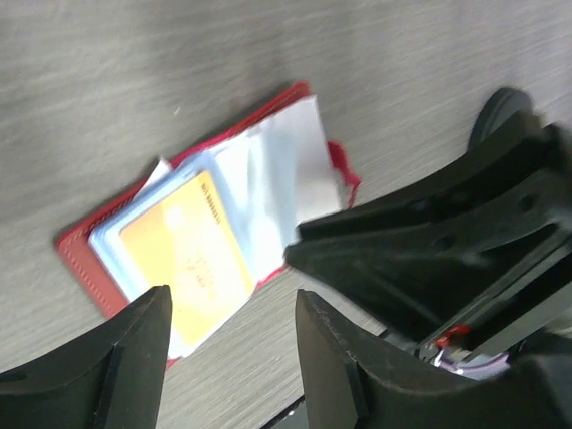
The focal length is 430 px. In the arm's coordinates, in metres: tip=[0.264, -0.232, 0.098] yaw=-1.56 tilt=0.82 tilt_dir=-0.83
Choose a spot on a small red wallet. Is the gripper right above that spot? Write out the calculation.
Small red wallet: pixel (75, 251)
Spot straight below the gripper: (138, 240)
Error right in the picture: about -0.026 m
Error up in the picture: about -0.003 m
Picture right, in the arm's axes = (cos(yaw), sin(yaw)) = (cos(-1.56), sin(-1.56)) = (0.011, -1.000)
Picture up, in the arm's axes = (-sin(yaw), cos(yaw)) = (1.000, 0.011)
Move = error right * picture right + error up * picture up = -0.026 * (0.011, -1.000) + (-0.003) * (1.000, 0.011) = (-0.003, 0.026) m
Goal = tip + move = (0.264, -0.232) + (-0.003, 0.026) = (0.261, -0.206) m
Length of the move = sqrt((-0.003)^2 + 0.026^2) = 0.026 m
Lined up (within 0.02 m)? 0.026 >= 0.02, so no
